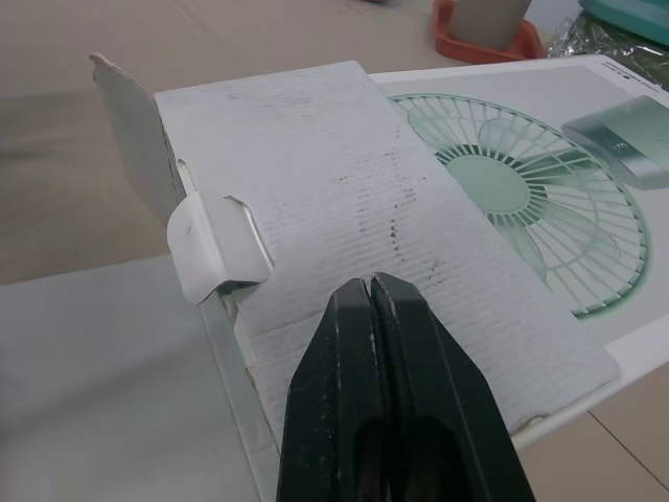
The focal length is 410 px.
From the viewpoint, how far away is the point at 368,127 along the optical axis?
0.150 m

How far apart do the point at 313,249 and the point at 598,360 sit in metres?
0.079

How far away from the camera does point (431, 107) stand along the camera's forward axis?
0.568ft

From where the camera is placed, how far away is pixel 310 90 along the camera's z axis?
0.158 m

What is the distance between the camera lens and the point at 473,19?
39.2cm

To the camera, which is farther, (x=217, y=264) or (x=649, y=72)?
(x=649, y=72)

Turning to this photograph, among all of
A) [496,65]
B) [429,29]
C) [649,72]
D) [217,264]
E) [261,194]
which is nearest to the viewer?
[217,264]

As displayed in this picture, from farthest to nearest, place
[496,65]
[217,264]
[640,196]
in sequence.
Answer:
1. [496,65]
2. [640,196]
3. [217,264]

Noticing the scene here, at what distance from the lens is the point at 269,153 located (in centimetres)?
13.3

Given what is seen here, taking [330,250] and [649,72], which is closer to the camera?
[330,250]

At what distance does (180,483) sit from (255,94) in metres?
0.142

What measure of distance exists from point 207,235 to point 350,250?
3.8 centimetres

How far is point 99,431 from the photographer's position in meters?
0.149

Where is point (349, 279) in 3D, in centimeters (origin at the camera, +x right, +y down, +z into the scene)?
(0.3, 0.6, 9.8)

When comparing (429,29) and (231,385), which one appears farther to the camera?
(429,29)

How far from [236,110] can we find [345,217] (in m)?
0.059

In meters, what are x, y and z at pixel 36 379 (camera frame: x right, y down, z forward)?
(-0.115, 0.048, 0.156)

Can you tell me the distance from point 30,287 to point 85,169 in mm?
81

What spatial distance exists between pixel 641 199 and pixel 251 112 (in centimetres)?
14.8

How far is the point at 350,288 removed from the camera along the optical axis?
9.2cm

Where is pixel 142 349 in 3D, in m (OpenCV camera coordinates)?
(-0.080, 0.039, 0.169)

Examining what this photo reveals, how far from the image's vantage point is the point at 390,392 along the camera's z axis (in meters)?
0.066

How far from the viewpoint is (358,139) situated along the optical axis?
14.5 centimetres
